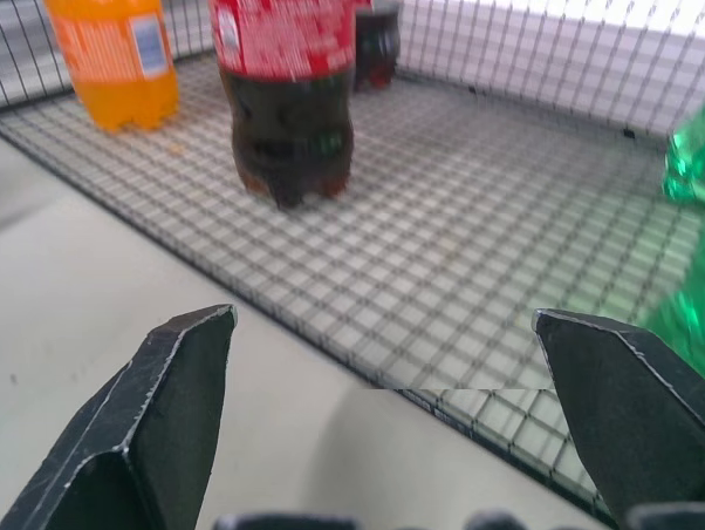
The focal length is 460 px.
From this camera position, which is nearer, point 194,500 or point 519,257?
point 194,500

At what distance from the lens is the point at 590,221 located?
24.1 cm

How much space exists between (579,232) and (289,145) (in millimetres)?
150

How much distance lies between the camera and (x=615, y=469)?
0.250 ft

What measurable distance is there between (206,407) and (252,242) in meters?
0.148

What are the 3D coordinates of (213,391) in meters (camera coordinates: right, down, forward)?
(-0.026, 0.024, 0.087)

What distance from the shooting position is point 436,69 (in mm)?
396

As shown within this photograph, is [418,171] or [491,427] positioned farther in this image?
[418,171]

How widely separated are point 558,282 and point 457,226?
5.5 cm

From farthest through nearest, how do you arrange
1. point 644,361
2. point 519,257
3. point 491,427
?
point 519,257 → point 491,427 → point 644,361

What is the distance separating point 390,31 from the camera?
34.0cm

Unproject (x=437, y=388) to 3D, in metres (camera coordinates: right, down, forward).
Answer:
(0.030, 0.043, 0.161)

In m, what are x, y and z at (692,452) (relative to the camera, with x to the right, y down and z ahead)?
(0.045, 0.025, 0.061)

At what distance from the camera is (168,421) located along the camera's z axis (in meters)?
0.065

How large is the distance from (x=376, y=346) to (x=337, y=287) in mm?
36

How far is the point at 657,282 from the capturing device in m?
0.206

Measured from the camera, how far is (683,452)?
6.2 cm

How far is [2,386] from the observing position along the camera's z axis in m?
0.157

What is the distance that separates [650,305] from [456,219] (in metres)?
0.094

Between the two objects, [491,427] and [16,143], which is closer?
[491,427]

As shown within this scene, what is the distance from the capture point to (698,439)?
60mm

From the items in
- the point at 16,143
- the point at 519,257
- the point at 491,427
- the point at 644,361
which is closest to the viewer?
the point at 644,361

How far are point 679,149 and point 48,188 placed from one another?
0.337 m
